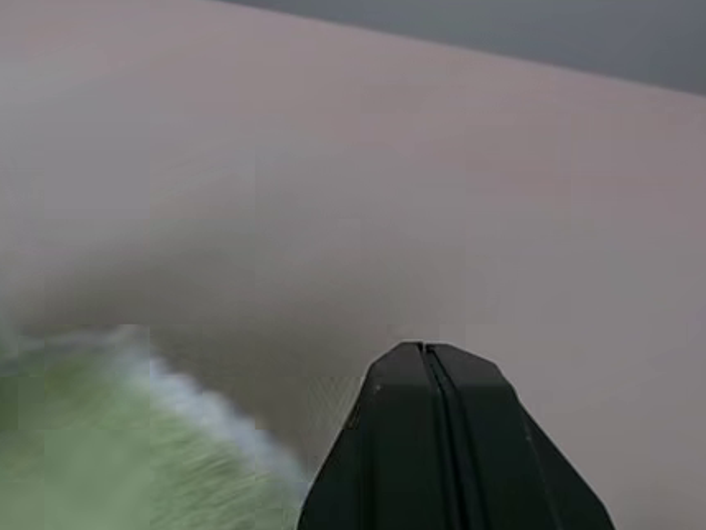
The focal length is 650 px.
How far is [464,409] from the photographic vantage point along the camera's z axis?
0.234 ft

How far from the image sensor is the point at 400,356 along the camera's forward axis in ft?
0.284

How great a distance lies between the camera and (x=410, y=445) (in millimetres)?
66

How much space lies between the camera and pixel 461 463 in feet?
0.213

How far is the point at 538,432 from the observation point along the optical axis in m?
0.070

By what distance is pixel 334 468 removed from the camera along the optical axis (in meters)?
0.068

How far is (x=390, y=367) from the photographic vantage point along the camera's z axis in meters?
0.081

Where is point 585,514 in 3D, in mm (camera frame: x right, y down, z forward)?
(23, 24, 62)

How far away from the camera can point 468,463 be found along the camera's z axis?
65mm

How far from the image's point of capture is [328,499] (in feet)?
0.210

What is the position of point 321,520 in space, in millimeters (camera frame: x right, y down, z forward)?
(-3, 25, 62)

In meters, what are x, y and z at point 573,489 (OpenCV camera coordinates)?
(0.022, 0.023, 0.064)
